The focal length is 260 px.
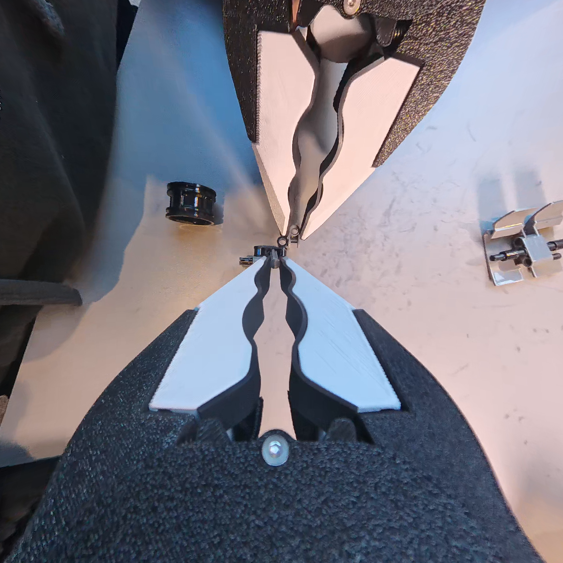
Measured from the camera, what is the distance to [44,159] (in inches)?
5.05

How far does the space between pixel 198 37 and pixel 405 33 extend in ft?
0.505

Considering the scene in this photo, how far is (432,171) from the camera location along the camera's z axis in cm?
19.4

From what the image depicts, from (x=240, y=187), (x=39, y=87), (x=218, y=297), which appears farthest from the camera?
(x=240, y=187)

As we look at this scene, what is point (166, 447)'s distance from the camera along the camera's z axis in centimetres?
5.5

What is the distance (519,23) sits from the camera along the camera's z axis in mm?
195

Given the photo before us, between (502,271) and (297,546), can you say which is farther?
(502,271)

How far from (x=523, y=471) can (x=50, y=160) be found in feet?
1.273

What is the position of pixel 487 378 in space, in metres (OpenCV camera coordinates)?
(0.162, 0.077, 0.201)

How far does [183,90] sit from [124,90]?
0.133 feet

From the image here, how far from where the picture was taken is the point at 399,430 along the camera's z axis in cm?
5.9

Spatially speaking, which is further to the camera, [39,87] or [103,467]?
[39,87]

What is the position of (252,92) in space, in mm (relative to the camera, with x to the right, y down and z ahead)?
(-13, -83, 114)

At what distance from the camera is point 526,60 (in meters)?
0.196

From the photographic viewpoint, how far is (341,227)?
19.0 cm

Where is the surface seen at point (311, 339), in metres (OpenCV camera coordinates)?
(0.010, 0.019, 0.082)

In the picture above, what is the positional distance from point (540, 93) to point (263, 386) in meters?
0.304

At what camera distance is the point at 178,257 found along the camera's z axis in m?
0.183

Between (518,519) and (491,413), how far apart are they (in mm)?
93

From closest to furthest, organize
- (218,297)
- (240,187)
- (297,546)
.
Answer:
(297,546) → (218,297) → (240,187)

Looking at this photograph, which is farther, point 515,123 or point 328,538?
point 515,123

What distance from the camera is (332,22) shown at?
0.105 meters

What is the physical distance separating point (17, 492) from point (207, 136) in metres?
0.270
